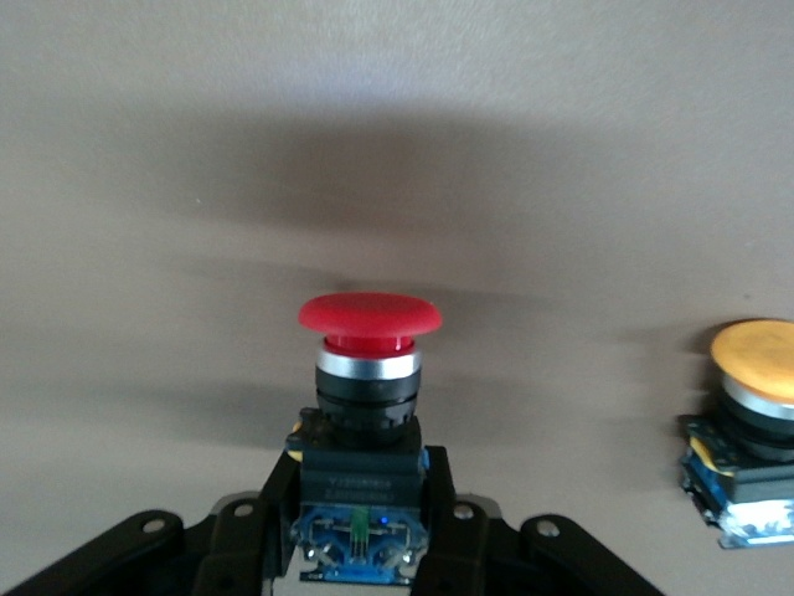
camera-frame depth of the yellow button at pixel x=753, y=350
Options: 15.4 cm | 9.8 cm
15.4 cm

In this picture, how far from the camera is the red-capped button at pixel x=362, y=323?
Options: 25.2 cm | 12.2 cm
12.2 cm

